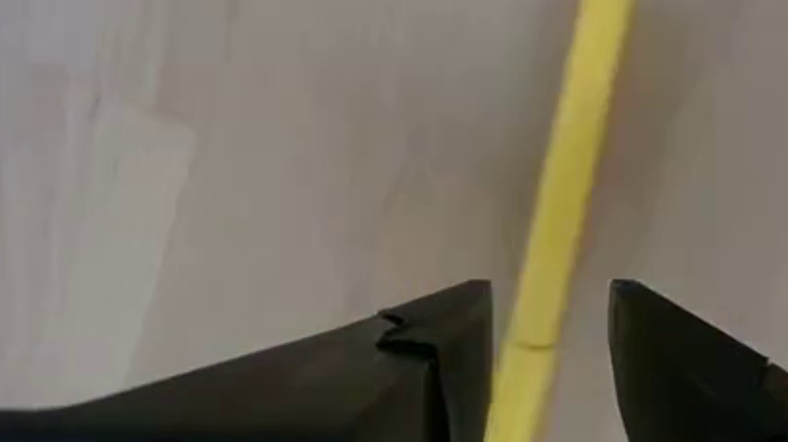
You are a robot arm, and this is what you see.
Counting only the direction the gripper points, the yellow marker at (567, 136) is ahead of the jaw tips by 3 cm.
